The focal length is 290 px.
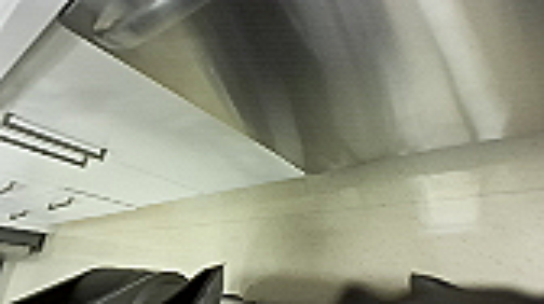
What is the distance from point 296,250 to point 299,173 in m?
0.262

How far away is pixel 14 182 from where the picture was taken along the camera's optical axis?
1.207 meters

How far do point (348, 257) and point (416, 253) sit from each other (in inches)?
7.33

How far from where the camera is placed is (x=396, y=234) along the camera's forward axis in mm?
817

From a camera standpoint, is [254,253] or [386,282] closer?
[386,282]

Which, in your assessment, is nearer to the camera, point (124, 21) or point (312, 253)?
point (124, 21)

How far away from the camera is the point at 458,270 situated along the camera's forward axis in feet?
2.344

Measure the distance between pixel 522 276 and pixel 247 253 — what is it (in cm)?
78.1

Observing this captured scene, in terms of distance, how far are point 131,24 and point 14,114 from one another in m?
0.559

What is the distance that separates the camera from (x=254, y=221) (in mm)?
1116

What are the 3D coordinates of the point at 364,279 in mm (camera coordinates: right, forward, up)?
(261, 824, -362)

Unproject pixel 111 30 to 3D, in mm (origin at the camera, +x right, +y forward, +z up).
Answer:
(-200, 367, 152)

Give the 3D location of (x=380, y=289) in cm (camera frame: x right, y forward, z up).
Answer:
(29.6, 79.4, -37.5)

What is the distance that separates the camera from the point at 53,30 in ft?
1.401

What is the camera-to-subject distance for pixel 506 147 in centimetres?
73.5

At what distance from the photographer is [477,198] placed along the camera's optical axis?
0.738m

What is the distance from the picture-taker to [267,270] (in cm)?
100.5

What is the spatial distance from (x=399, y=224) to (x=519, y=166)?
0.315 meters

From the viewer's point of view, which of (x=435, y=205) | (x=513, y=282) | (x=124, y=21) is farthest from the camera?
(x=435, y=205)

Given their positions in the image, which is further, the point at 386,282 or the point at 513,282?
the point at 386,282

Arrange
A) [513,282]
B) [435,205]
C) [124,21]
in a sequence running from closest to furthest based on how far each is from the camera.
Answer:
[124,21]
[513,282]
[435,205]

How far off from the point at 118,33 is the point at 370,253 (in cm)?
80.1

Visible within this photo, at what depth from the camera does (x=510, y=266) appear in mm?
663
